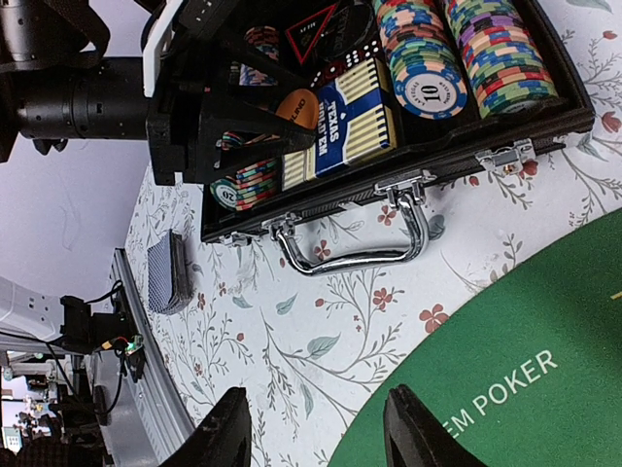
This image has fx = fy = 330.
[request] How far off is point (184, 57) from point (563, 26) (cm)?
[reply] 22.3 cm.
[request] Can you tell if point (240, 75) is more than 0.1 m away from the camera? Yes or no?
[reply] Yes.
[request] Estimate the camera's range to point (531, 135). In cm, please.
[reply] 11.5 cm.
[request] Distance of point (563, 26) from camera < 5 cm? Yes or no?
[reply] No.
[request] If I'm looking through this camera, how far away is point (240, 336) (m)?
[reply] 0.281 m.
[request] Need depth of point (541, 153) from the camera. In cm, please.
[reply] 13.2 cm.
